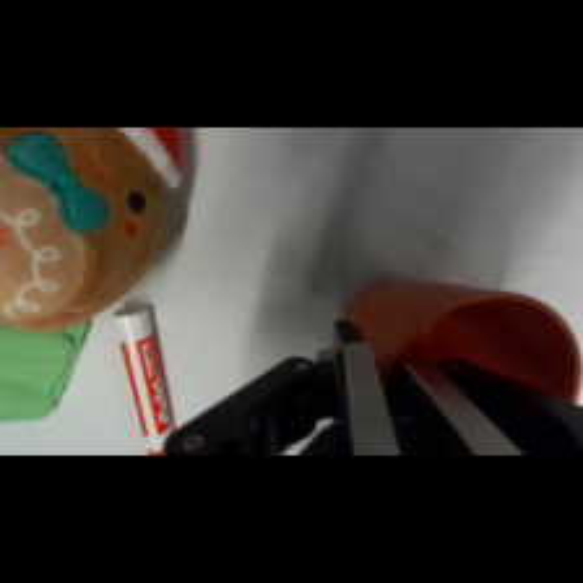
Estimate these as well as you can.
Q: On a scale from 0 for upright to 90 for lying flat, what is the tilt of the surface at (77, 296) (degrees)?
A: 33°.
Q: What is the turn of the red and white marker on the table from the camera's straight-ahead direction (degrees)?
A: 8°.
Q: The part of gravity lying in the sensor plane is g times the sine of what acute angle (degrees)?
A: 15°.
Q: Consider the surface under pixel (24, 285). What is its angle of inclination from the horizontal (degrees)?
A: 34°.
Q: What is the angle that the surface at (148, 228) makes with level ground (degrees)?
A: 70°.
